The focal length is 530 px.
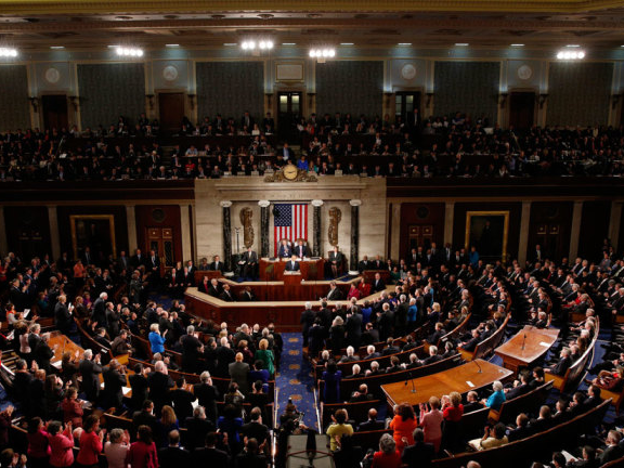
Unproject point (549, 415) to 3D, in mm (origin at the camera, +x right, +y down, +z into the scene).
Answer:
(3273, 2502, 7453)

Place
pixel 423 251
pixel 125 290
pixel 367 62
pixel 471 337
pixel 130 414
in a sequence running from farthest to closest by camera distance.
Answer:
pixel 367 62 > pixel 423 251 > pixel 125 290 > pixel 471 337 > pixel 130 414

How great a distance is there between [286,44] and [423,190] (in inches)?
303

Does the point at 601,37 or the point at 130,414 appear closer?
the point at 130,414

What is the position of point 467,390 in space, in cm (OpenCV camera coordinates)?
(257, 259, 888)

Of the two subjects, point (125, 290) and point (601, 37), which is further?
point (601, 37)

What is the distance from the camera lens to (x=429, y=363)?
9868 mm

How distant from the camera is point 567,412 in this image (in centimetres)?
773

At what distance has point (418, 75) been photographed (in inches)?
873

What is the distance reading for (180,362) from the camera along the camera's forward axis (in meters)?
10.4

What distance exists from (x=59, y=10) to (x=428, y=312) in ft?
41.7

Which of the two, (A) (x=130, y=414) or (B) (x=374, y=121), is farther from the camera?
(B) (x=374, y=121)

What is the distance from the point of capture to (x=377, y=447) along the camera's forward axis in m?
7.44

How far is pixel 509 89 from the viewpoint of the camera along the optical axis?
22.5 meters

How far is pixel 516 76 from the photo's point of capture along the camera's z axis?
22.5 metres

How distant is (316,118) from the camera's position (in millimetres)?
21716

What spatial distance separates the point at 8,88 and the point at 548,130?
22375 millimetres

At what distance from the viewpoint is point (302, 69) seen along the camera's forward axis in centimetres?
2177

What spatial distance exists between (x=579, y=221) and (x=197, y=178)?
44.6ft

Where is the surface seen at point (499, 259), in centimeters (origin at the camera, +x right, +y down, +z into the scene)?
(682, 93, 1958)

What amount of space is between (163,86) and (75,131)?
3975 millimetres

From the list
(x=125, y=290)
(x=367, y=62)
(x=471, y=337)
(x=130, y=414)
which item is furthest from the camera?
(x=367, y=62)

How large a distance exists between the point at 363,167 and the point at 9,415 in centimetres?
1388
